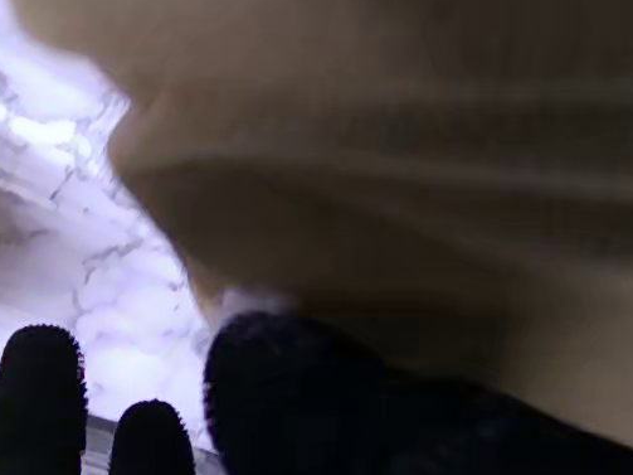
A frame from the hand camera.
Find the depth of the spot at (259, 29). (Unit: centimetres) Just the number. 19.7
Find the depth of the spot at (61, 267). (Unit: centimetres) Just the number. 31.9
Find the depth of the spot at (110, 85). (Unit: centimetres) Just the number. 22.1
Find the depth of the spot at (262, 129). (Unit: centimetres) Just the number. 20.5
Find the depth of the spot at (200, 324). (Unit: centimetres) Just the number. 37.3
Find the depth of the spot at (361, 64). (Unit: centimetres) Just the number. 20.0
